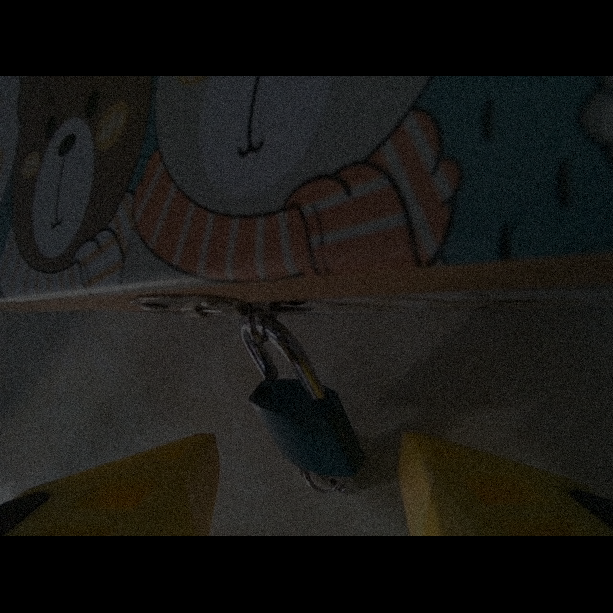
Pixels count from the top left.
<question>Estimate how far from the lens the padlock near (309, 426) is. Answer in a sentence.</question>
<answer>It's 8.1 cm away.</answer>
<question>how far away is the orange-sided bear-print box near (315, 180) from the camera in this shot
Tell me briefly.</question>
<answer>Roughly 4.0 cm from the viewpoint.</answer>
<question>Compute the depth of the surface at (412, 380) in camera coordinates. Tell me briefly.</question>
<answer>Looks like 10.5 cm.</answer>
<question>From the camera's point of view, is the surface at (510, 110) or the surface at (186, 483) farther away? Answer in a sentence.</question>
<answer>It's the surface at (186, 483).</answer>
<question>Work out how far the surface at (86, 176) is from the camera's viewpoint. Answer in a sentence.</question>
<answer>I'd say 6.5 cm.</answer>
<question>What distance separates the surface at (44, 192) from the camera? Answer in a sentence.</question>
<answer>The surface at (44, 192) sits about 7.3 cm away.</answer>
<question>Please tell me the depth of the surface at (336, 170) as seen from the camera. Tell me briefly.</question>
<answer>Approximately 3.8 cm.</answer>
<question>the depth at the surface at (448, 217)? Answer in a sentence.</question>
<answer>The surface at (448, 217) sits about 3.2 cm away.</answer>
